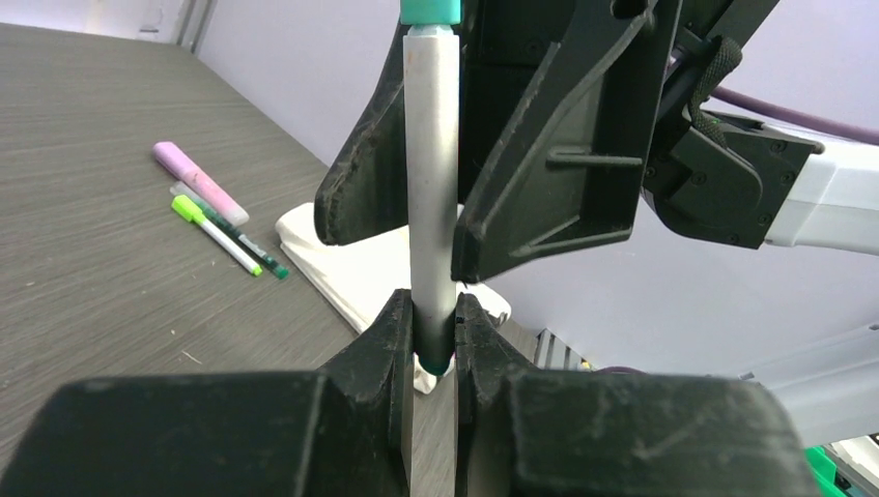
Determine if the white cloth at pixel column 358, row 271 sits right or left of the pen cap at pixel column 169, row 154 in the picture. right
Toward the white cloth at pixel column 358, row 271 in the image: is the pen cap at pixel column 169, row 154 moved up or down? down
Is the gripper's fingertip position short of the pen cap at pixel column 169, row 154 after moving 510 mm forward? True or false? false
